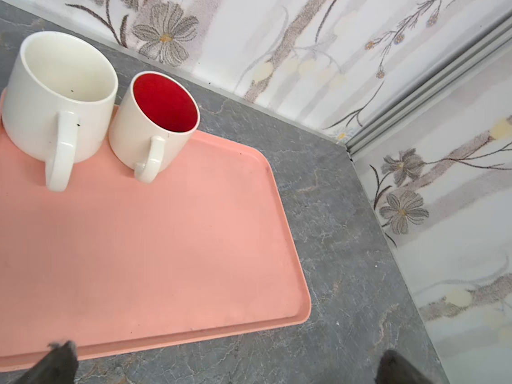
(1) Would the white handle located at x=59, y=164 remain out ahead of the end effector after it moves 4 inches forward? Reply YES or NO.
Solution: YES
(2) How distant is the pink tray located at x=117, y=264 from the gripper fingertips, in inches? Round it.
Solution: 9 inches
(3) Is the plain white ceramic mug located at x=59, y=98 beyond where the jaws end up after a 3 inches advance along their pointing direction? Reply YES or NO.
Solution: YES
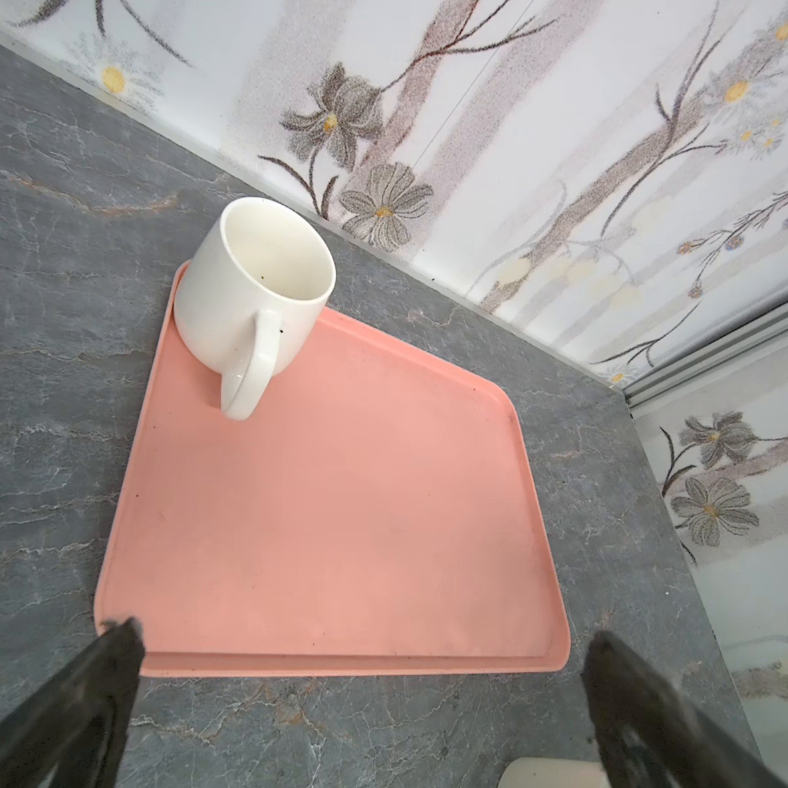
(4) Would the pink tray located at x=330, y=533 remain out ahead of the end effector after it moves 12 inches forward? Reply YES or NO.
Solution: NO
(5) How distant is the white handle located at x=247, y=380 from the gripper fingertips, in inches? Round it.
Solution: 8 inches
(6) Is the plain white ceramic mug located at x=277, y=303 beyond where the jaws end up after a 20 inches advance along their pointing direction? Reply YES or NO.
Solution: NO
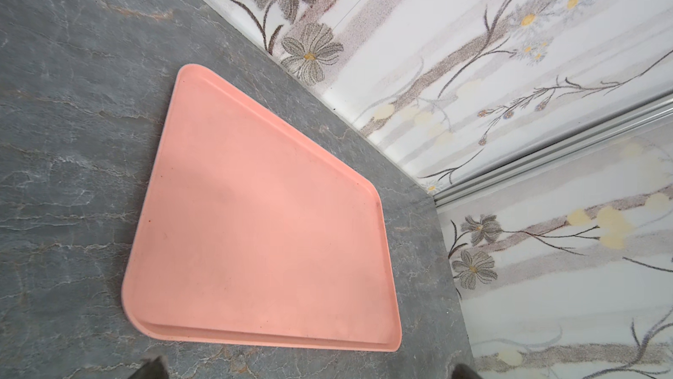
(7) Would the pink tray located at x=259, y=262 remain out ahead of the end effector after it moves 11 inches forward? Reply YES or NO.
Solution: NO
